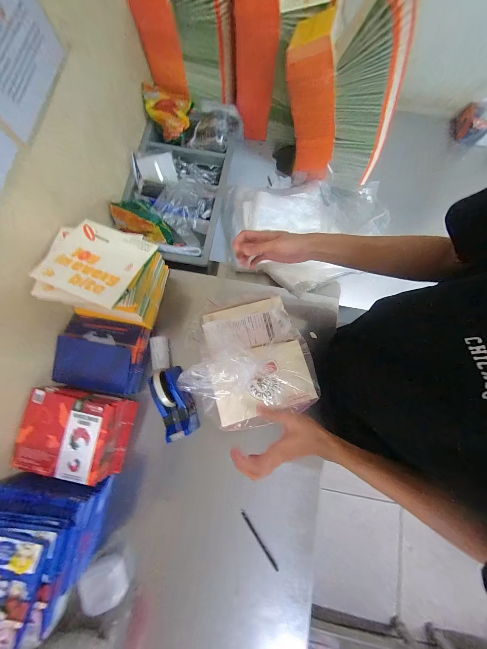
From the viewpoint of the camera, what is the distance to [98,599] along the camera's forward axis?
453 millimetres

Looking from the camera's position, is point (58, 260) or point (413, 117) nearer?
point (58, 260)

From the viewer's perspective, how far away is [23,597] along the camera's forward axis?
0.329 metres

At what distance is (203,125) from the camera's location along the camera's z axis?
2.199 ft

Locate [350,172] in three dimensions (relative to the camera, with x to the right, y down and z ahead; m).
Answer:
(0.335, -0.476, 0.691)

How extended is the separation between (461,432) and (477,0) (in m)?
1.048

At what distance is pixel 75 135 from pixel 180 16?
16.16 inches

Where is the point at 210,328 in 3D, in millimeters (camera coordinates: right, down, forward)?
(-68, 8, 453)

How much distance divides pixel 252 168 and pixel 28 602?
1.083 m

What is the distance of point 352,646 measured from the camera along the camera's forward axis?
941 millimetres

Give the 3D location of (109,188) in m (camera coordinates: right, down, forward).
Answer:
(-0.353, -0.358, 0.582)

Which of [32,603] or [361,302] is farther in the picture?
[361,302]

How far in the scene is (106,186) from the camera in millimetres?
576

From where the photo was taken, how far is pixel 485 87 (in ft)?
2.288

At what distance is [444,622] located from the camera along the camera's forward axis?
3.604 ft

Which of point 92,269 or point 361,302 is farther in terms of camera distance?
point 361,302

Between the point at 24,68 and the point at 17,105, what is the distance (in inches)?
2.43

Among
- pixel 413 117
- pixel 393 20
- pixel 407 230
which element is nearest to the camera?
pixel 393 20

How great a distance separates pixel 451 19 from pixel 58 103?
1.014m

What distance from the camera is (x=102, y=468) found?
0.467 meters

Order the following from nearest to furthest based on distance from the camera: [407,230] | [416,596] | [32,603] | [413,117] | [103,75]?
[32,603] < [103,75] < [413,117] < [407,230] < [416,596]

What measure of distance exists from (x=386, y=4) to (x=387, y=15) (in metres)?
0.013

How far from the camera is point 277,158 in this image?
0.818m
